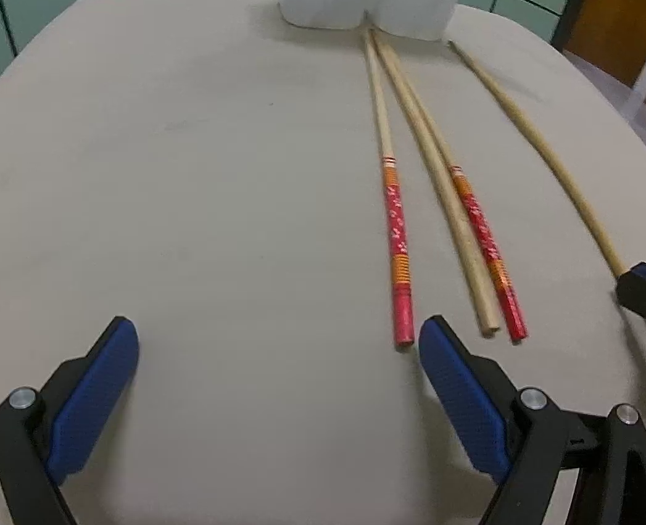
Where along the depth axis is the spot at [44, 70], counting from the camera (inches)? approx. 7.4 inches
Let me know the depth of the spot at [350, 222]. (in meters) approx. 0.153 meters
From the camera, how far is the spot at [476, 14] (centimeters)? approx. 34.5 centimeters
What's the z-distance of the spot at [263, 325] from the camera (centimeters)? approx. 12.4 centimeters
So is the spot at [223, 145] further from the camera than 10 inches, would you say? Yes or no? no
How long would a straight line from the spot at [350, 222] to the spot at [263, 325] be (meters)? approx. 0.056 meters
